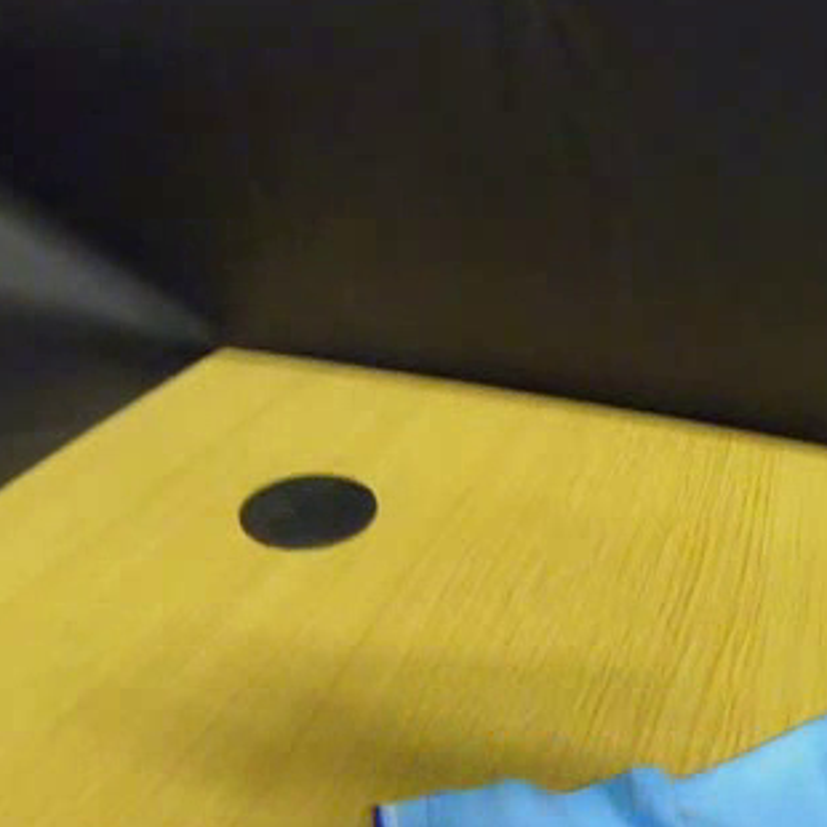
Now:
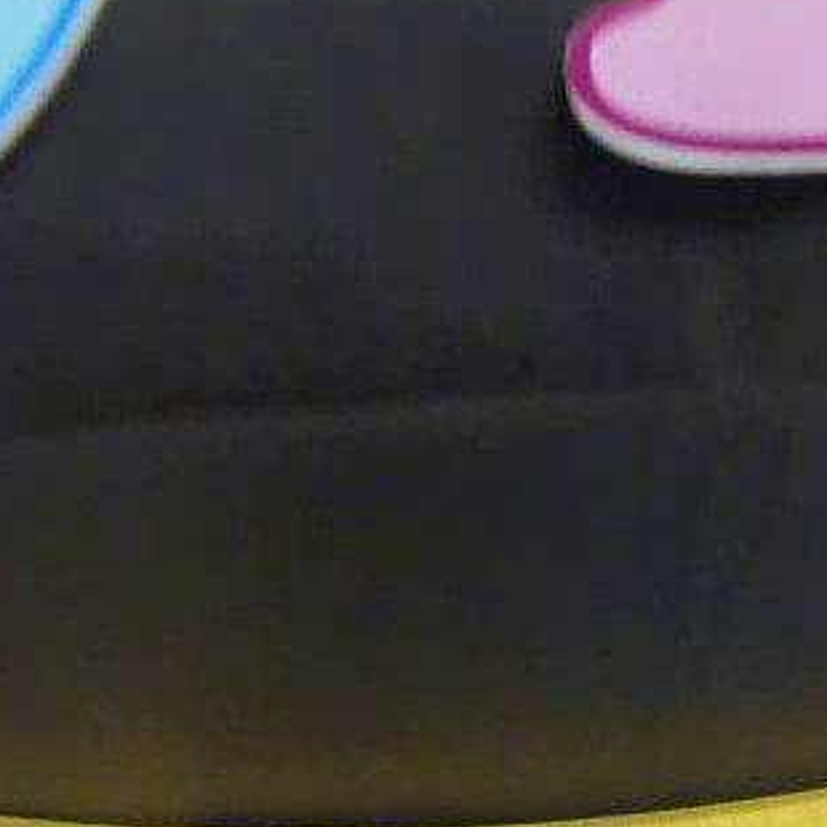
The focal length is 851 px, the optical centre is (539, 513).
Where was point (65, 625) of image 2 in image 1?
[647, 63]
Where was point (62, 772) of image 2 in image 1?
[490, 279]
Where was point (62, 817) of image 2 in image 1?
[434, 355]
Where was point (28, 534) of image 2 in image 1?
out of view
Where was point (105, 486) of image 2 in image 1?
out of view
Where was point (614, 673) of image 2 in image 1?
out of view
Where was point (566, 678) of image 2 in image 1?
out of view
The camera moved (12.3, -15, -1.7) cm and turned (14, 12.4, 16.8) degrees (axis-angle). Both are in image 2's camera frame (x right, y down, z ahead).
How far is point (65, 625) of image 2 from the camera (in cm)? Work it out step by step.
Same point in image 1: (647, 63)
Lens distortion: too large to triangulate
Estimated depth ≈ 29.3 cm
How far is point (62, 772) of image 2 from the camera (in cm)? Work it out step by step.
Same point in image 1: (490, 279)
Lens distortion: too large to triangulate
Estimated depth ≈ 35.5 cm
